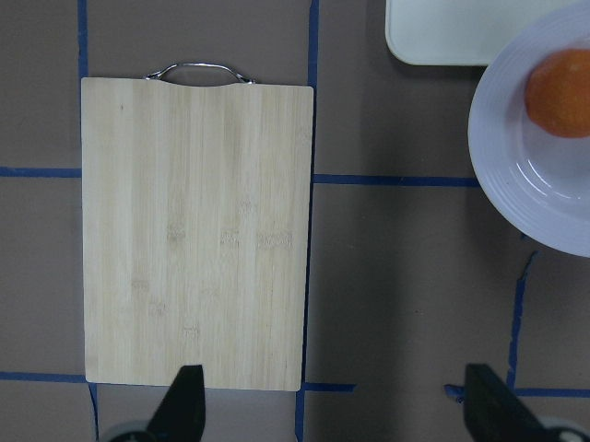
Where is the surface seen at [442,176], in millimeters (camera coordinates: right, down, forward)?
(153, -47, 455)

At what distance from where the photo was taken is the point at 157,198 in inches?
17.39

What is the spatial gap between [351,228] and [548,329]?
0.25m

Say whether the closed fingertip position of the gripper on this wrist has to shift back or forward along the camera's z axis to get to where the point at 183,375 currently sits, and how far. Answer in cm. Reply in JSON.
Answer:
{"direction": "back", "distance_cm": 2.1}

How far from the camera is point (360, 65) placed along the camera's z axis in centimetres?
44.1

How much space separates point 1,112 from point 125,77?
137 mm

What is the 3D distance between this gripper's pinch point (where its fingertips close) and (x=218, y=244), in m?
0.31

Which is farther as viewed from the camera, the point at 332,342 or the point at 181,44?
the point at 332,342

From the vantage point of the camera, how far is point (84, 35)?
0.44 m

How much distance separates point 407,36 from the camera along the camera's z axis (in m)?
0.43

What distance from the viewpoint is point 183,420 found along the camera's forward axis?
0.12m

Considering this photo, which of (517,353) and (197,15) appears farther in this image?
(517,353)

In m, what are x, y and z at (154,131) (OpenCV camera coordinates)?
(-0.147, -0.091, 0.433)

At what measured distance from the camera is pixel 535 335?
0.48 metres

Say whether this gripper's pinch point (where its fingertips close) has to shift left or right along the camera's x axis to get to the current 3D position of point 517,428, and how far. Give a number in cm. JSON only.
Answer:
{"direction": "right", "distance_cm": 4.5}

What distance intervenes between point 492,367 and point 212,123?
0.41 m

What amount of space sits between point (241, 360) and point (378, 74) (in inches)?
13.43

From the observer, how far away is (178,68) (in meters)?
0.44

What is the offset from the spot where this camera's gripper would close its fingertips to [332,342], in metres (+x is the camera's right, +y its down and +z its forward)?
(0.025, 0.078, 0.318)

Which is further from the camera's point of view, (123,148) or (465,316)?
(465,316)

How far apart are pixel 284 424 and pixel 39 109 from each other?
0.44 metres

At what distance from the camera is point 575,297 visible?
47.4cm

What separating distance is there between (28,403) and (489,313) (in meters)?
0.54

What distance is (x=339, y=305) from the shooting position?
0.47m

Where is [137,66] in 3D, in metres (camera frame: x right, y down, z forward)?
(-0.166, -0.159, 0.439)
